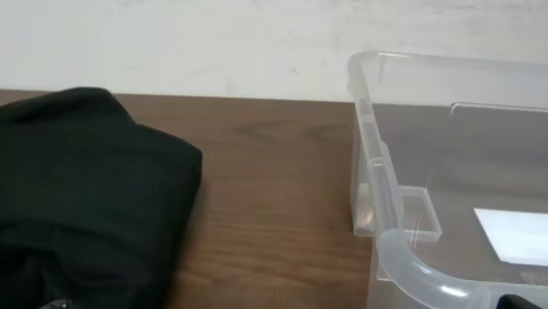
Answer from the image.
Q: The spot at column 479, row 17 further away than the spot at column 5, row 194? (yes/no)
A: Yes.
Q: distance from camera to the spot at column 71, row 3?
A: Approximately 562 millimetres.
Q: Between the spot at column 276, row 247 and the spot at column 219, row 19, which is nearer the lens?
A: The spot at column 276, row 247.
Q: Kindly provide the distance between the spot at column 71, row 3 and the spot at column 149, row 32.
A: Approximately 104 millimetres.
